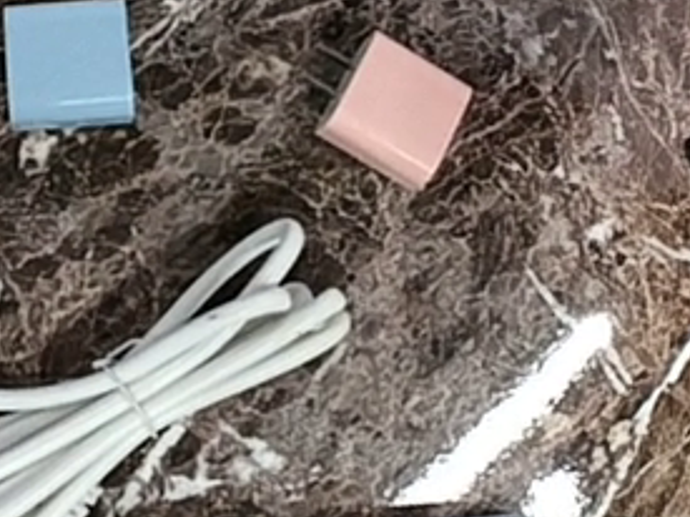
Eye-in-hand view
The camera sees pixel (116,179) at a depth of 11.6 inches.
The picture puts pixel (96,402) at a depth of 10.3 inches.
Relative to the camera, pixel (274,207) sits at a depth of 12.3 inches.
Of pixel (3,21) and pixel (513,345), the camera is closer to pixel (3,21).
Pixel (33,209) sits 11.3 inches from the camera.
